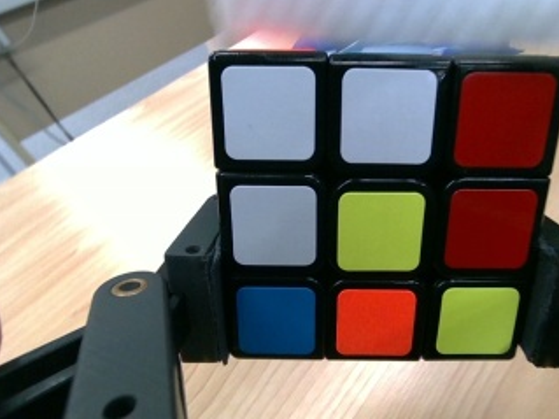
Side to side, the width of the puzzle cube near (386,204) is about 0.064 m.
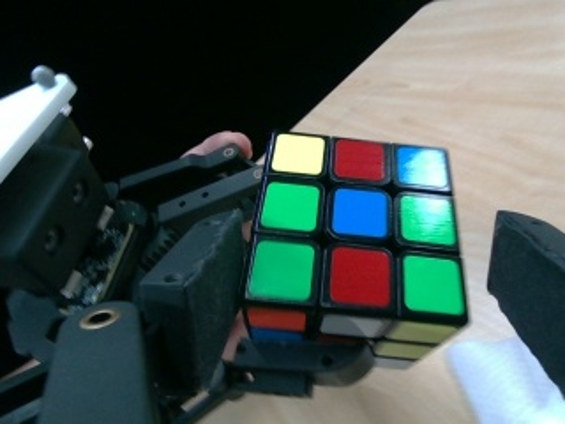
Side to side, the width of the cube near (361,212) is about 0.055 m.
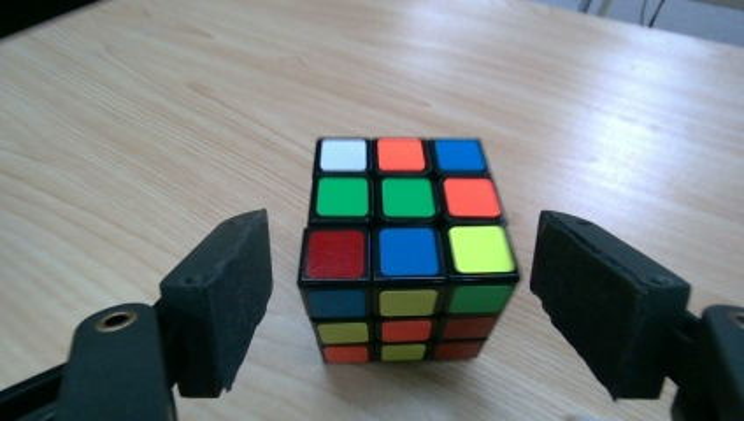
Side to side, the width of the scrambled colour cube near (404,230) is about 0.052 m.
